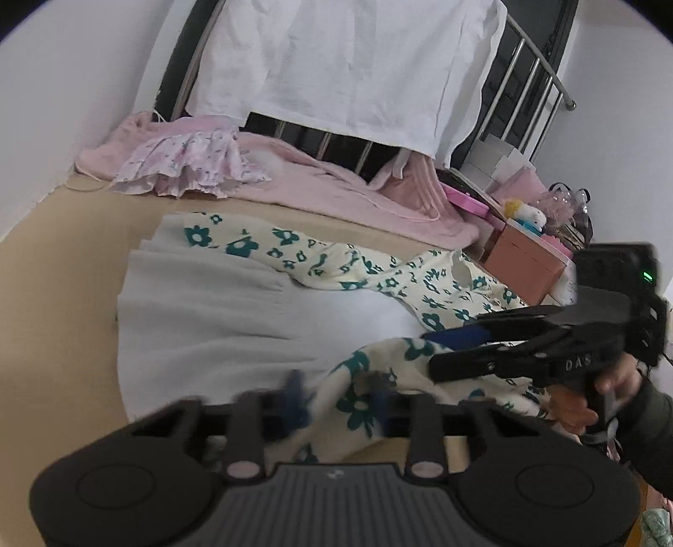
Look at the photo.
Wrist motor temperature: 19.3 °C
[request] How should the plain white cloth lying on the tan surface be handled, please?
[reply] Gently, lifting by an edge without snagging.
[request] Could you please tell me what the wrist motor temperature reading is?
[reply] The wrist motor temperature is 19.3 °C.
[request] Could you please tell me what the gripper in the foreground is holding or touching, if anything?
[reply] The gripper at the bottom appears to have a cream fabric with dark green flowers between its jaws.
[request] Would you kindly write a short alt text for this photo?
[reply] White and floral fabrics lie on a tan surface while two black grippers work near them, with more clothes and a railing behind.
[request] Is the spot located at x=260, y=303 or point x=401, y=318 the nearer one?
[reply] the spot located at x=260, y=303
[request] Find the depth of point x=275, y=141. [cm] A rough figure will do.
[reply] approx. 67 cm
[request] So which is further, point x=160, y=152 or point x=345, y=43?
[reply] point x=345, y=43
[request] Where along the depth axis is point x=123, y=341, counting from the camera in cm? A rough figure will do.
[reply] approx. 15 cm
